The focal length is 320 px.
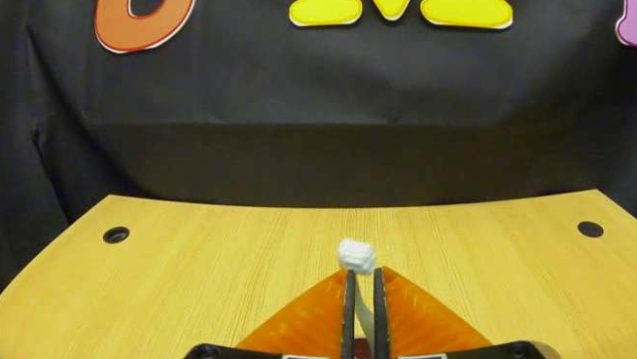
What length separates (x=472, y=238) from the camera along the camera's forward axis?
439 mm

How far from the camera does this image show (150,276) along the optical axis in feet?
1.27

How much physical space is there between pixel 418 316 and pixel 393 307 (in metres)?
0.01

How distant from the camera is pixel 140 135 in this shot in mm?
516

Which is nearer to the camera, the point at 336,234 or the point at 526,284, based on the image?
the point at 526,284

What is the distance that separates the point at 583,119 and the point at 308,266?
562mm

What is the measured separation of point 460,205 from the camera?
52.2 cm

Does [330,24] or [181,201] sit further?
[181,201]

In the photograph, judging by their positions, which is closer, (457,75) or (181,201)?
(457,75)

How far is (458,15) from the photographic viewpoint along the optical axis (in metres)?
0.37

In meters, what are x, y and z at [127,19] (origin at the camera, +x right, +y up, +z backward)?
(-0.378, 0.316, -0.431)

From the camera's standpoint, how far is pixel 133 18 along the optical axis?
431 millimetres

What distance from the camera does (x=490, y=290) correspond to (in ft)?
1.11

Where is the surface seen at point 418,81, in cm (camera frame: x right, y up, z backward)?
(15.1, 17.0, -43.5)

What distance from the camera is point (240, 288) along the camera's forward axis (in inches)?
15.02

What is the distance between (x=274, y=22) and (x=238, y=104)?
0.16 m

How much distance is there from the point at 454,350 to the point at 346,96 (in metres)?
0.43

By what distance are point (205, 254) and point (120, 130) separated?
0.32m

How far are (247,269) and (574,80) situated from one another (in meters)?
0.63

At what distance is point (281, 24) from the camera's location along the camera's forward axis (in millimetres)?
423

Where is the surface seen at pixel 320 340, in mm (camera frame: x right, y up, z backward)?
(-2, -59, -89)
